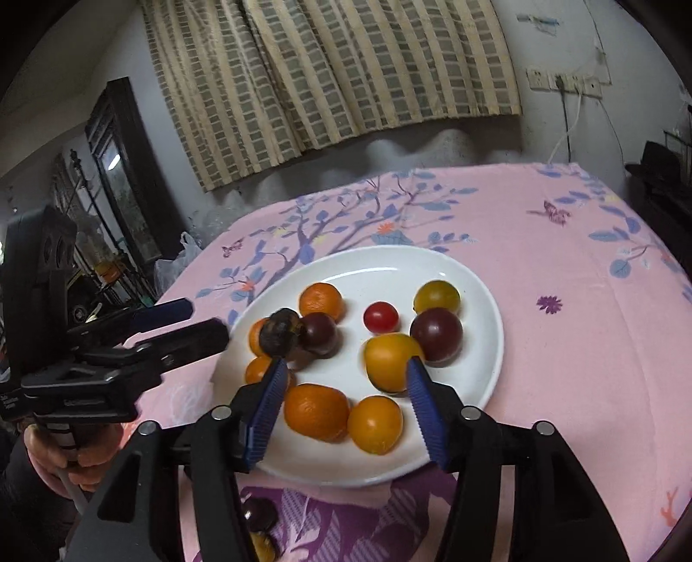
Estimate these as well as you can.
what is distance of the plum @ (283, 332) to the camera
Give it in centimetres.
approximately 20.1 cm
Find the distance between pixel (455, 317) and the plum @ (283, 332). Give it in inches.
approximately 5.1 in
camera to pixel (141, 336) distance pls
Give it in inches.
approximately 14.7 in
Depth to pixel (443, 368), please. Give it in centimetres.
approximately 19.0 cm
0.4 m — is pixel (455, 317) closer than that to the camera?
yep
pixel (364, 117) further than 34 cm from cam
yep
